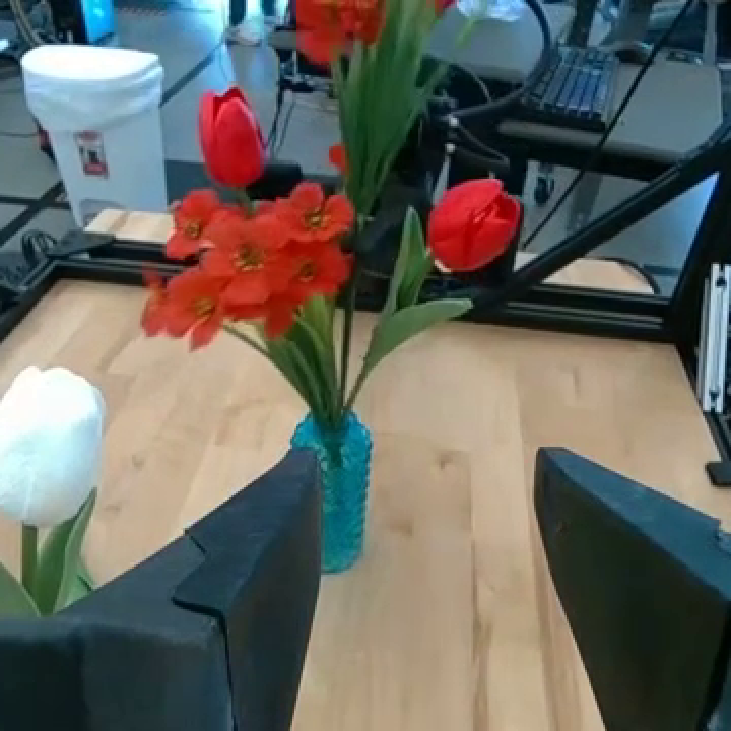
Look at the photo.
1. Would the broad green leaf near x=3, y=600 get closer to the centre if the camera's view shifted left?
yes
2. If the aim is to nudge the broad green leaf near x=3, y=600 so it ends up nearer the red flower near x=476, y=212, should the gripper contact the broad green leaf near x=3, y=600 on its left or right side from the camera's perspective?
left
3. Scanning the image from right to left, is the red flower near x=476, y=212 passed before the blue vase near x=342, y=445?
yes
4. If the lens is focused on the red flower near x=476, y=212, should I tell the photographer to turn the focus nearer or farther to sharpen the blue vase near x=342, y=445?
farther
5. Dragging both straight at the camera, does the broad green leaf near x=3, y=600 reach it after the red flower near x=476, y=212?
no
